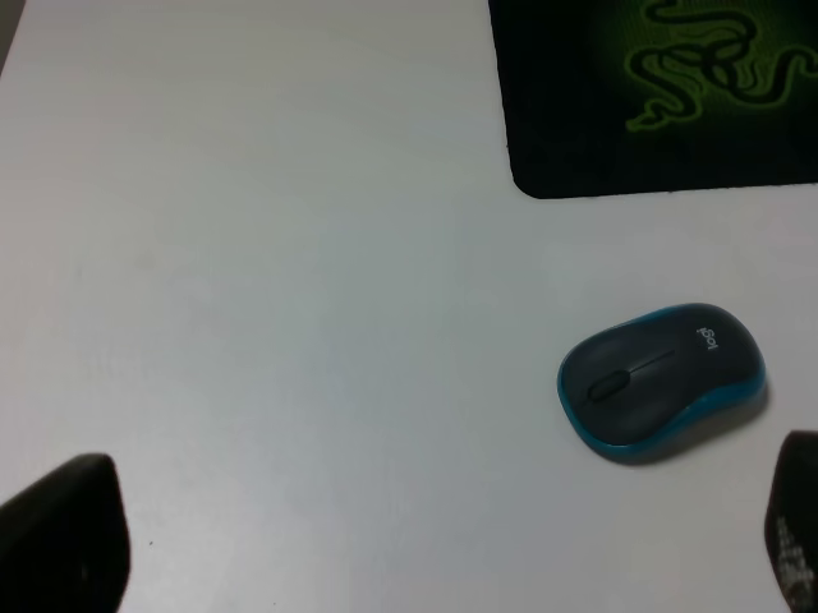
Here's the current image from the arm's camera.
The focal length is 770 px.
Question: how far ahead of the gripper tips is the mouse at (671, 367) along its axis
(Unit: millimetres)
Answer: 206 millimetres

